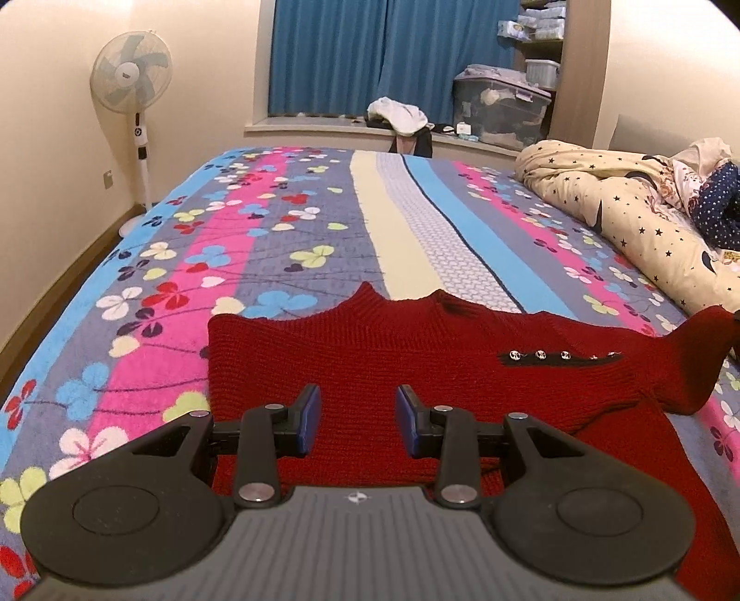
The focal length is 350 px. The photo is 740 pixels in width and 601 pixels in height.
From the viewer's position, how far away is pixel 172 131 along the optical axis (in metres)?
1.555

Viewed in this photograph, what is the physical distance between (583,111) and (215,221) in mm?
2403

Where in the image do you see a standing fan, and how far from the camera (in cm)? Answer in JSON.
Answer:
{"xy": [132, 74], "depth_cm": 106.4}

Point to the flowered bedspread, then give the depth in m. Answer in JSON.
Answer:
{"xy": [222, 259], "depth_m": 0.503}

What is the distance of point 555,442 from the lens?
0.077 metres

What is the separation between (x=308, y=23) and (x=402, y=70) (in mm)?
780

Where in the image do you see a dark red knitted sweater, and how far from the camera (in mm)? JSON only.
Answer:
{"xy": [370, 352], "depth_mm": 338}

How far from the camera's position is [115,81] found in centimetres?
103.9

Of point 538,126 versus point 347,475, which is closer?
point 347,475

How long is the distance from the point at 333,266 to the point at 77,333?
1.244 feet

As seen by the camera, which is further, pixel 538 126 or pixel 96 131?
pixel 538 126

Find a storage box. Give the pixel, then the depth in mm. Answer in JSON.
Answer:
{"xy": [502, 109], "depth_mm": 1791}

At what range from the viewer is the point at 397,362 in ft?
1.074

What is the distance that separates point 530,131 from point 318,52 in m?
1.568

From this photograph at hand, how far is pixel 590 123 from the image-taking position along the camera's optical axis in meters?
1.735

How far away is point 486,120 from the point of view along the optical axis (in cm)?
188.8

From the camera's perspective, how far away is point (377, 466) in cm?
23.2

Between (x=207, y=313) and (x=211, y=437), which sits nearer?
(x=211, y=437)

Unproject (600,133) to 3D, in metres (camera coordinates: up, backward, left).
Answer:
(1.225, -1.740, -1.679)

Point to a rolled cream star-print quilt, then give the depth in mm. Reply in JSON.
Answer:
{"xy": [625, 217], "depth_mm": 751}

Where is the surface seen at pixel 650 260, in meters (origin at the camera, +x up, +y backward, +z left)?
(0.127, -0.664, -0.769)

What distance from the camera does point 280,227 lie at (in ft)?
2.050
